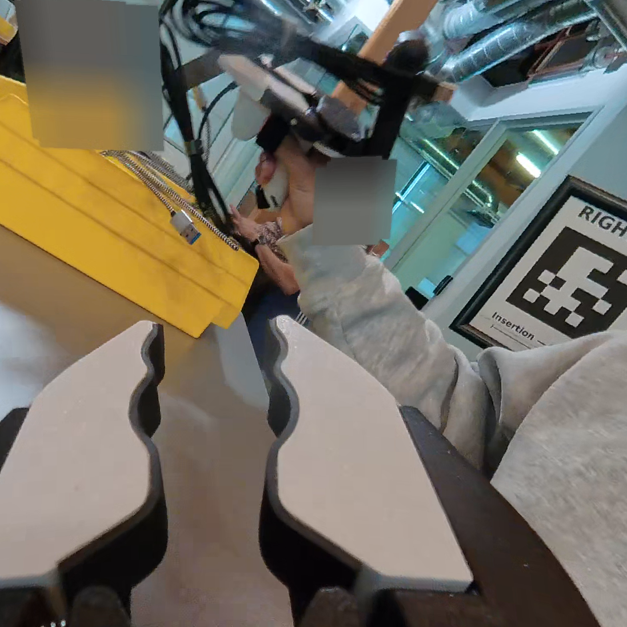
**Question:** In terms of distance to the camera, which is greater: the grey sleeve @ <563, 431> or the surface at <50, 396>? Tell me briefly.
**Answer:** That's the grey sleeve @ <563, 431>.

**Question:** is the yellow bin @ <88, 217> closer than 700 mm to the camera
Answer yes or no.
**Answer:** yes

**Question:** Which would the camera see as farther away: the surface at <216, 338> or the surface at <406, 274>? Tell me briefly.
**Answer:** The surface at <406, 274>, I'd say.

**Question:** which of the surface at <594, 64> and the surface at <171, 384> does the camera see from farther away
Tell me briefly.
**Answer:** Probably the surface at <594, 64>.

